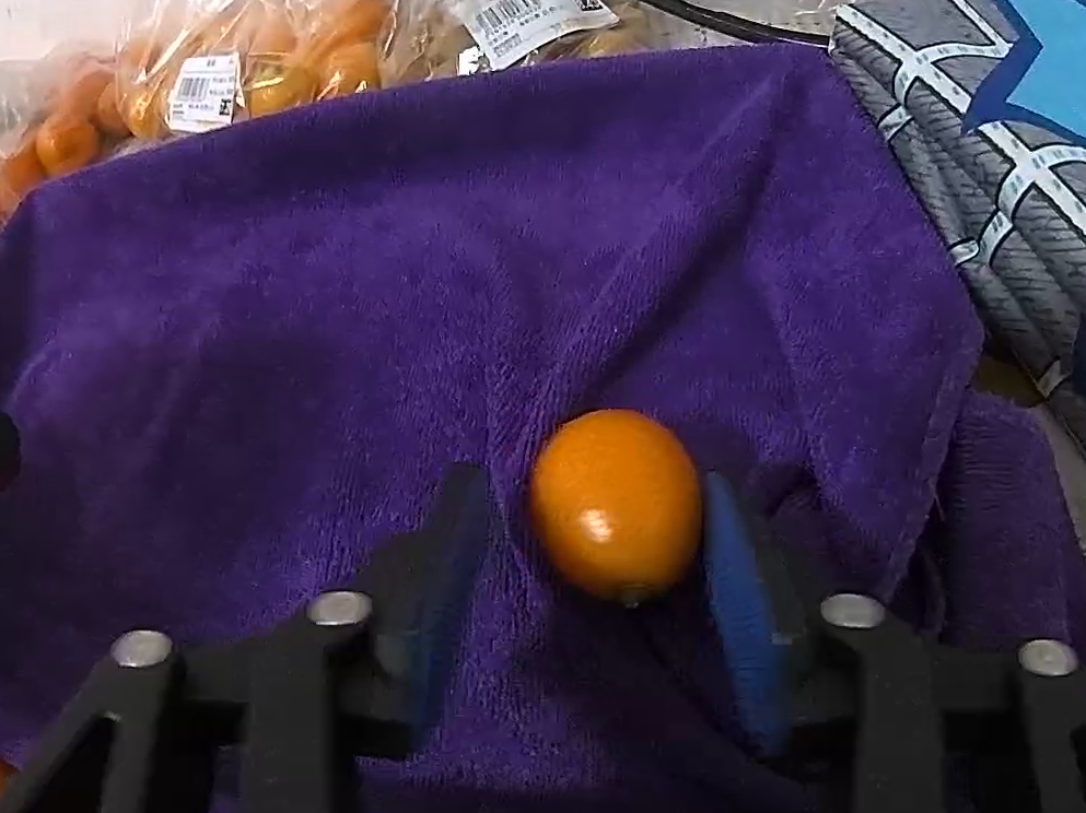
Tell which is farther away: the small orange seen at (615, 497) or the purple towel seen at (244, 340).
=> the purple towel
width of the small orange seen at (615, 497)?
=> around 29mm
